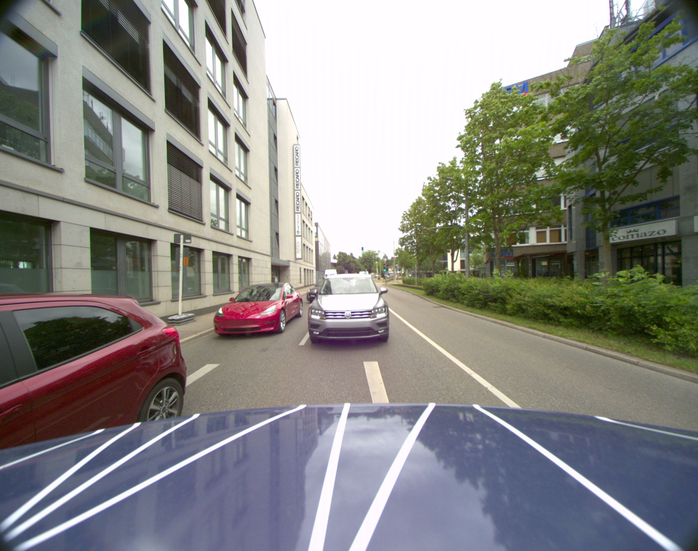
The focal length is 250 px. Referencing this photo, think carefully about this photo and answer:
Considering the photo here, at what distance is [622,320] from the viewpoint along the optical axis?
518cm

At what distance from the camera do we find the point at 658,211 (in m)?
12.6

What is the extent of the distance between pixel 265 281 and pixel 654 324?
18140 mm

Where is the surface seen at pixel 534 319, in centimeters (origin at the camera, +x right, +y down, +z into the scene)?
(545, 130, 739)

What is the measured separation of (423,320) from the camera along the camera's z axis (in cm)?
944

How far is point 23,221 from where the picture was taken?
473cm

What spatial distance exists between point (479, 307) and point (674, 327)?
624 cm

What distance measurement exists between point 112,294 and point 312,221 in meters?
40.2

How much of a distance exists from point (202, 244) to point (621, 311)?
13.1 m

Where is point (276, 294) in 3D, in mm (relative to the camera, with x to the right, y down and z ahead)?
(-2545, 653, 8748)

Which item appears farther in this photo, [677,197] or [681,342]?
[677,197]

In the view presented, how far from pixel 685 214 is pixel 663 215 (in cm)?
86

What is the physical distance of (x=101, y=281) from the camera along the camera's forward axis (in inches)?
252

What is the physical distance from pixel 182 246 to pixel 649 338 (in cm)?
1192

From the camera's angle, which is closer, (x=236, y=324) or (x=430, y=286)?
(x=236, y=324)

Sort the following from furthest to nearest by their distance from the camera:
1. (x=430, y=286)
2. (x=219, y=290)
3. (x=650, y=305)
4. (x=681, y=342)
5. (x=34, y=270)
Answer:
(x=430, y=286) > (x=219, y=290) > (x=34, y=270) > (x=650, y=305) > (x=681, y=342)

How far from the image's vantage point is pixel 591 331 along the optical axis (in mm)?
5958

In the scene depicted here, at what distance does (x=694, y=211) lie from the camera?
11.2 metres

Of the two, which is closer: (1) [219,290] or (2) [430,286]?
(1) [219,290]

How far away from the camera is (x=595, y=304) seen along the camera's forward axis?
5.80 m

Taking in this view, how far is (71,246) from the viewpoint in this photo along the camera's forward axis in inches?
219

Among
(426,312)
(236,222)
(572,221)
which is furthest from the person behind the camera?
(572,221)

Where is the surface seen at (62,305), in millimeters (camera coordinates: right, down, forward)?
(-6155, 642, 5360)
